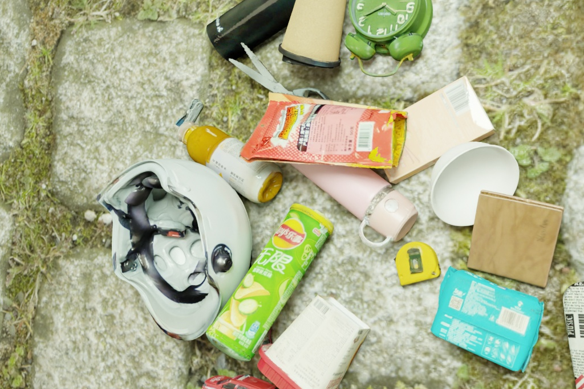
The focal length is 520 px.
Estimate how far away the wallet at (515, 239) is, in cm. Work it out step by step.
Edges: (472, 230), (555, 248)
Real size ~ 10.6 cm
Size in the image = sqrt((555 - 472)**2 + (248 - 230)**2) = 85 px
Depth = focal length * real size / size in the image = 520 * 10.6 / 85 = 64.8 cm
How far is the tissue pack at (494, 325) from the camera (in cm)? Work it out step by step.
Edges: (438, 301), (538, 338)
Real size ~ 13.5 cm
Size in the image = sqrt((538 - 438)**2 + (338 - 301)**2) = 107 px
Depth = focal length * real size / size in the image = 520 * 13.5 / 107 = 65.6 cm
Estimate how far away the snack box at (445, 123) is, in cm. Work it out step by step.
Edges: (383, 171), (487, 115)
Real size ~ 16.2 cm
Size in the image = sqrt((487 - 383)**2 + (171 - 115)**2) = 118 px
Depth = focal length * real size / size in the image = 520 * 16.2 / 118 = 71.4 cm
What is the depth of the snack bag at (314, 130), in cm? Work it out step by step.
Edges: (255, 128), (405, 139)
Real size ~ 20.2 cm
Size in the image = sqrt((405 - 255)**2 + (139 - 128)**2) = 150 px
Depth = focal length * real size / size in the image = 520 * 20.2 / 150 = 70.0 cm
